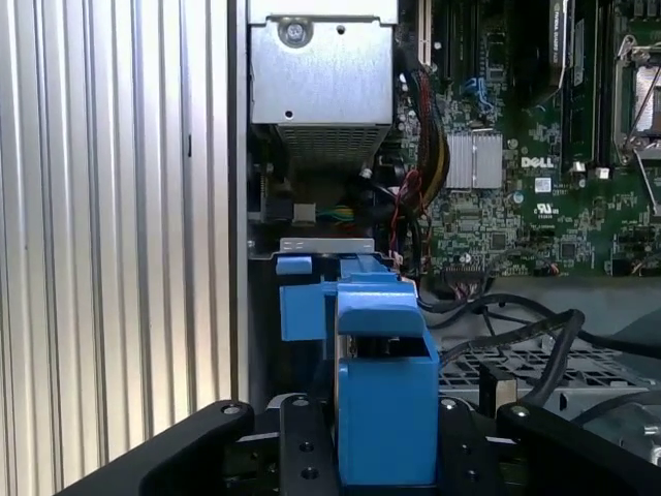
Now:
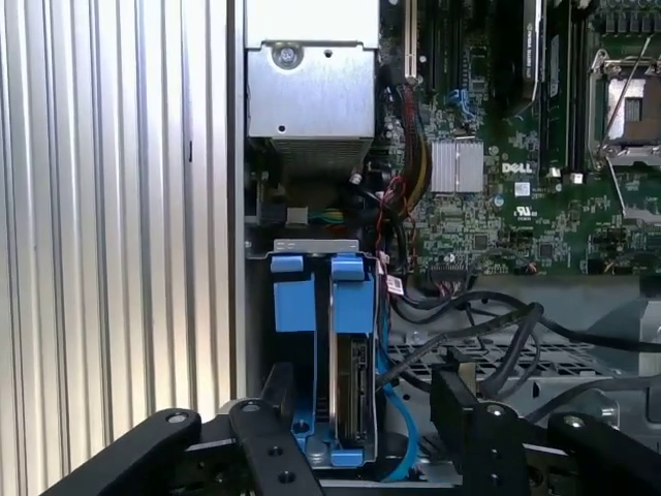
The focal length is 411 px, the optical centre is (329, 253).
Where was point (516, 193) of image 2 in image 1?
[537, 189]
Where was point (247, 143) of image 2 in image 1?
[250, 131]
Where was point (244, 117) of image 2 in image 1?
[247, 102]
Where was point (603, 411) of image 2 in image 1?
[646, 430]
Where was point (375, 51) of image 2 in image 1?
[393, 27]
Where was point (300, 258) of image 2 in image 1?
[308, 259]
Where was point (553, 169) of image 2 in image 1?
[577, 164]
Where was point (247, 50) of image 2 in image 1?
[250, 25]
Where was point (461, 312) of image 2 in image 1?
[478, 316]
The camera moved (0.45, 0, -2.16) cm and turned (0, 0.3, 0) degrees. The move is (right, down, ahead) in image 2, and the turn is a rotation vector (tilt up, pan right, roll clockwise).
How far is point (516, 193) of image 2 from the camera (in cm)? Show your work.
Match in image 1: (537, 189)
Lens distortion: small
Without the rotation = (537, 189) rotated by (0, -0.3, 0) degrees = (534, 189)
Parallax in x = 534 - 516 = 18 px
Pixels from centre = 534 - 329 = 205 px
Depth = (focal length * move right - pixels from centre * move ahead) / parallax = (411 * 0.45 - 205 * (-2.16)) / 18 = (184.95 - (-442.8)) / 18 = 627.75 / 18 = 34.9 cm
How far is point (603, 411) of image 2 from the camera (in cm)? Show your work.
Match in image 1: (646, 430)
Lens distortion: small
Without the rotation = (646, 430) rotated by (0, -0.3, 0) degrees = (643, 429)
Parallax in x = 643 - 603 = 40 px
Pixels from centre = 643 - 329 = 314 px
Depth = (focal length * move right - pixels from centre * move ahead) / parallax = (411 * 0.45 - 314 * (-2.16)) / 40 = (184.95 - (-678.24)) / 40 = 863.19 / 40 = 21.6 cm
